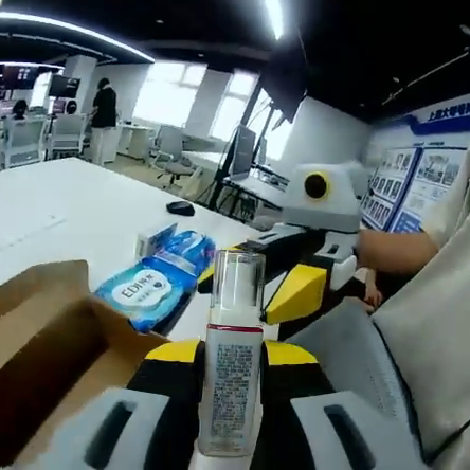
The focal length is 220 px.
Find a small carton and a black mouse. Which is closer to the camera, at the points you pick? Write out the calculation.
Small carton: at (154, 239), depth ≈ 43.7 cm
Black mouse: at (181, 208), depth ≈ 71.8 cm
Compare the depths: 43.7 < 71.8
Closer: small carton
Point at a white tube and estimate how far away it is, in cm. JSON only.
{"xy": [231, 385], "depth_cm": 8.9}
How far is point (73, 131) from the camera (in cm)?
220.7
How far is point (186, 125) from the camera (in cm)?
414.4
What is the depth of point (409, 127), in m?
1.955
